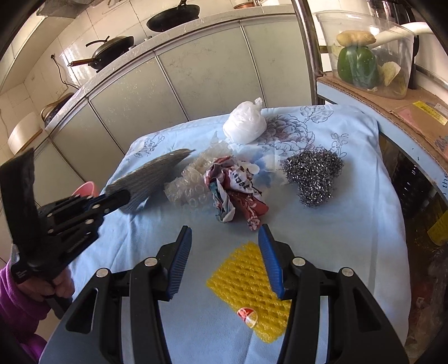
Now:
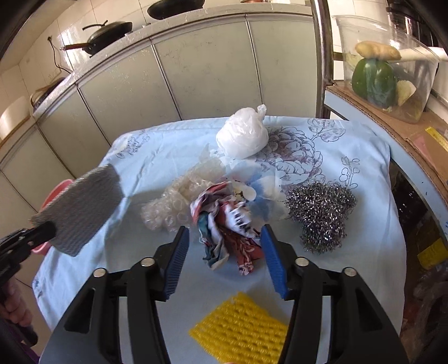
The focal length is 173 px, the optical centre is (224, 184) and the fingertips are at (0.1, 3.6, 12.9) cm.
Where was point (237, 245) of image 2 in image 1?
[242, 202]
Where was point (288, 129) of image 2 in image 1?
[283, 116]
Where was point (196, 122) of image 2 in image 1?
[205, 120]
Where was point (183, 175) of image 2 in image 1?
[197, 157]
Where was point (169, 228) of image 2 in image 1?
[188, 198]
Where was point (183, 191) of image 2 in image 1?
[199, 169]
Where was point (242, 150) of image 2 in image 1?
[244, 135]
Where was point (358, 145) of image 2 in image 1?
[346, 122]
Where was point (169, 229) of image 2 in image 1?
[188, 198]
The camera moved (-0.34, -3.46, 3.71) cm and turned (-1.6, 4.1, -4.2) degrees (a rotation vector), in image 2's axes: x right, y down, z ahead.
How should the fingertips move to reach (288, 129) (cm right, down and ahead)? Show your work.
In image 1: (283, 116)
Lens distortion: too large to triangulate
Depth ≈ 21.7 cm
Right of the camera ≈ 8.8 cm
Down from the camera ≈ -7.6 cm
From the fingertips = (right, down, depth) − fingertips = (8.8, -7.6, 21.7) − (0.1, 3.6, 12.9) = (8.7, -11.2, 8.8) cm
Would the fingertips close on that exact spot? no
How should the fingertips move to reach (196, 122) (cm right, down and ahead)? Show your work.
In image 1: (205, 120)
Lens distortion: too large to triangulate
Depth ≈ 29.4 cm
Right of the camera ≈ -5.1 cm
Down from the camera ≈ -11.2 cm
From the fingertips = (right, down, depth) − fingertips = (-5.1, -11.2, 29.4) − (0.1, 3.6, 12.9) = (-5.2, -14.8, 16.5) cm
Would the fingertips close on that exact spot? no
